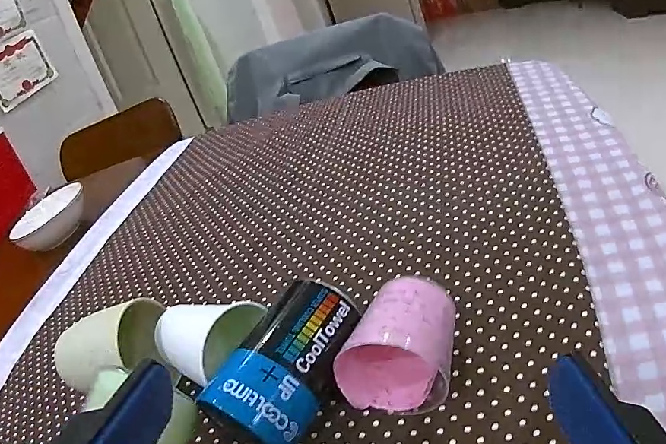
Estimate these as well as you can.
**Question:** I'm curious how long the pink cup at <395, 360> is.
A. 4.0 cm
B. 17.3 cm
C. 2.0 cm
D. 8.4 cm
**Answer:** D

**Question:** open gripper how much for the dark CoolTowel can?
A. 6.0 cm
B. 12.1 cm
C. 3.0 cm
D. 1.5 cm
**Answer:** A

**Question:** How wide is the pink cup at <395, 360>, so I know how far to open the claw?
A. 1.9 cm
B. 3.3 cm
C. 5.8 cm
D. 10.2 cm
**Answer:** C

